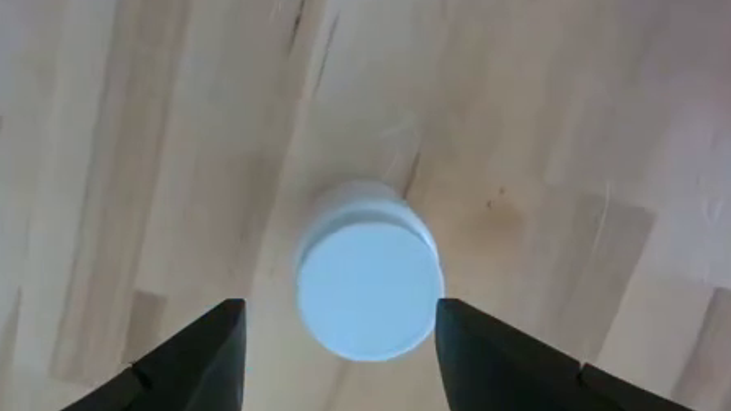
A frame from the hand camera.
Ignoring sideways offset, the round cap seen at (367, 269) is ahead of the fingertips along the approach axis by 0.02 metres.
